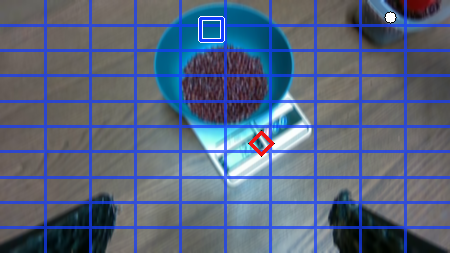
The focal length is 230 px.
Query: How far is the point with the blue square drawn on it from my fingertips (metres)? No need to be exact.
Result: Around 0.29 m
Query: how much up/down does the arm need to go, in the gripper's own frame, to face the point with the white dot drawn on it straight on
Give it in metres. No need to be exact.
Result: 0.07 m up
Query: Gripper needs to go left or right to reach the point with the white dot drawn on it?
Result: Right
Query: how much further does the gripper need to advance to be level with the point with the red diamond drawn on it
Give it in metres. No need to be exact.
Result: Around 0.22 m
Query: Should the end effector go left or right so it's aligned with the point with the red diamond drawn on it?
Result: Right
